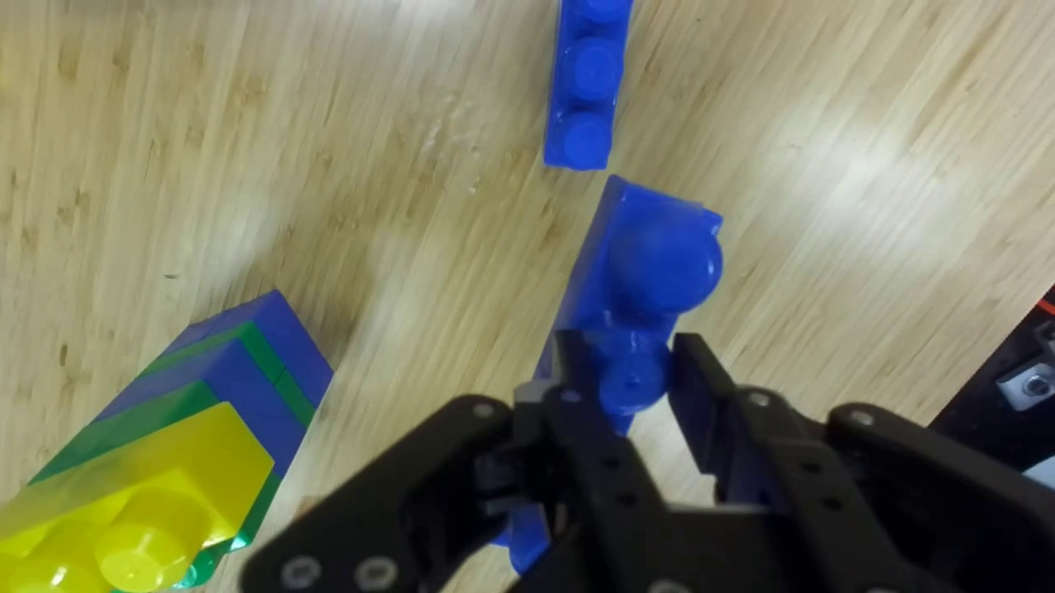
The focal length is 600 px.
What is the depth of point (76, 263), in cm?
33.3
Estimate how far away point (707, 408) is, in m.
0.14
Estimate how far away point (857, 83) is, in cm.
30.3
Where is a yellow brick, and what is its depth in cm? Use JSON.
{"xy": [119, 520], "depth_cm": 18.2}
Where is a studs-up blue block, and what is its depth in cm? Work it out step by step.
Pixel: (591, 112)
Endpoints: (552, 79), (618, 87)
Span in pixels = √((618 - 552)² + (87 - 79)²) = 66 px
True span ≈ 2.8 cm
Depth = focal length × true span / span in pixels = 600 × 2.8 / 66 = 25.5 cm
